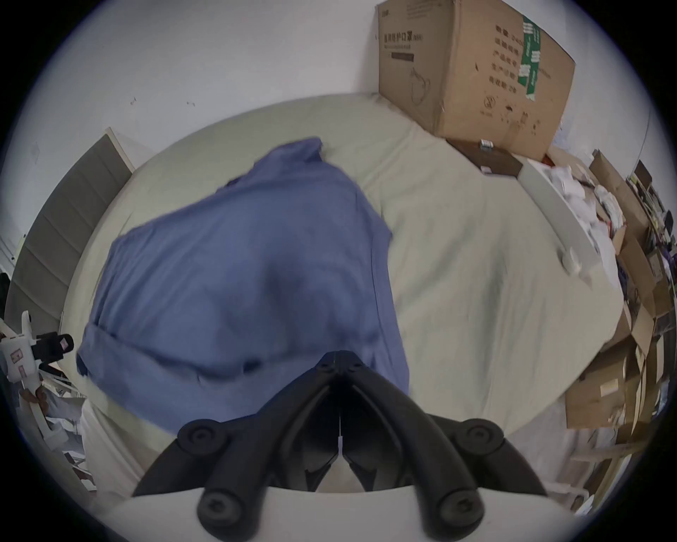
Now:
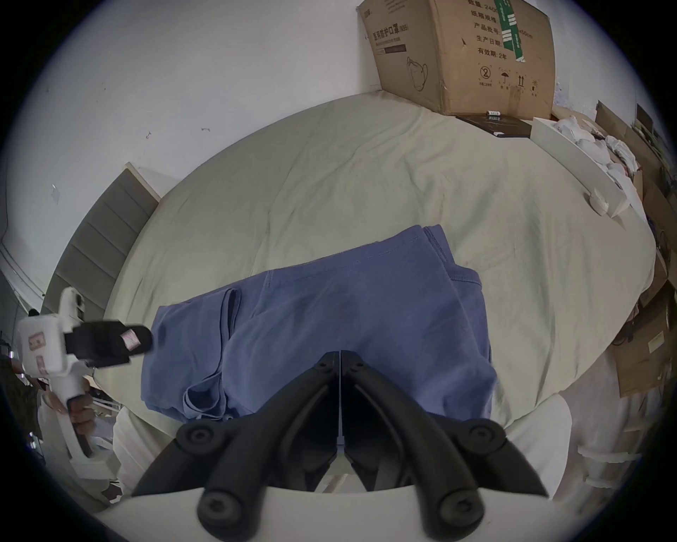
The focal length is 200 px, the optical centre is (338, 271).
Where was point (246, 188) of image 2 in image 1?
[214, 185]
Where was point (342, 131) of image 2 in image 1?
[325, 136]
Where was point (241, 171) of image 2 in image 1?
[213, 161]
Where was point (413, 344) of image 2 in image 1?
hidden
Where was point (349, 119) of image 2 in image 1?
[335, 122]
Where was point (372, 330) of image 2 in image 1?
hidden
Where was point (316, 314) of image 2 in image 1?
[264, 350]
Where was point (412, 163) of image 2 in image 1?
[387, 193]
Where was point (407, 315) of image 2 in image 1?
hidden
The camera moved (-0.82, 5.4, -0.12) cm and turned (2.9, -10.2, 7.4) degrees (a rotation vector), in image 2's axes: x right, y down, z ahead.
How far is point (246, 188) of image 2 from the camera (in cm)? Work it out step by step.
In image 1: (214, 185)
Lens distortion: too large to triangulate
Estimated depth ≈ 39.5 cm
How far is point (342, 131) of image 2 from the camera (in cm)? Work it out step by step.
In image 1: (325, 136)
Lens distortion: too large to triangulate
Estimated depth ≈ 43.0 cm
